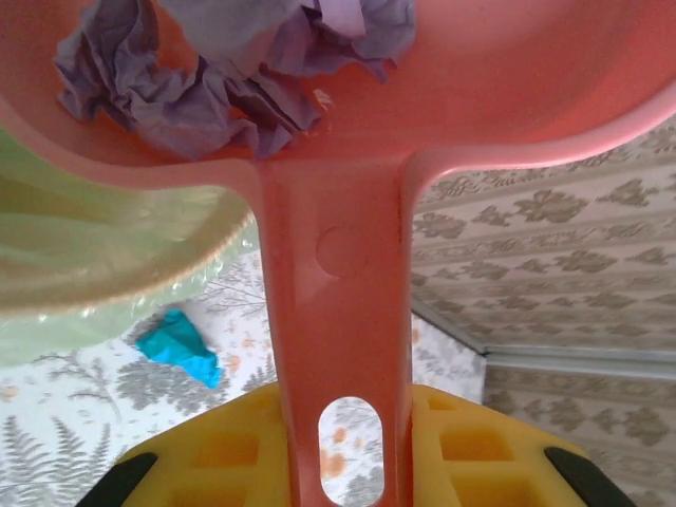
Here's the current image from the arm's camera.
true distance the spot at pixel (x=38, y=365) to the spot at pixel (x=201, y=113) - 13.6 in.
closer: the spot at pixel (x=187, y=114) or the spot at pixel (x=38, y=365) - The spot at pixel (x=187, y=114).
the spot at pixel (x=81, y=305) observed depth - 4.1 in.
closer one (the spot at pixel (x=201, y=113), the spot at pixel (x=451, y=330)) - The spot at pixel (x=201, y=113).
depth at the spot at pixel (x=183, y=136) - 3.9 in.
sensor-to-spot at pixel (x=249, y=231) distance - 5.6 in.
